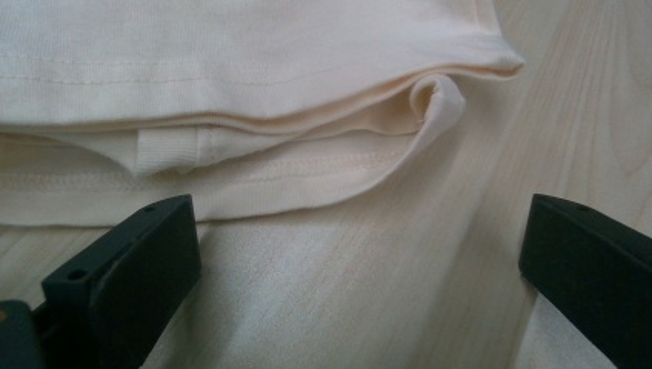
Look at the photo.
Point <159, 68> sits 9.8 cm from the camera.
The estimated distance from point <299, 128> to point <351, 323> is 6.0 cm.
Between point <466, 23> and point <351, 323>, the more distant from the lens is point <466, 23>.
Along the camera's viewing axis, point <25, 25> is 9.2 cm out.
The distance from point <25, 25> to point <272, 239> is 9.1 cm.
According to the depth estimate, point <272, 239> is 10.1 cm from the camera.
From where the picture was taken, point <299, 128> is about 10.8 cm away.
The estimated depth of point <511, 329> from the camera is 9.0 cm.
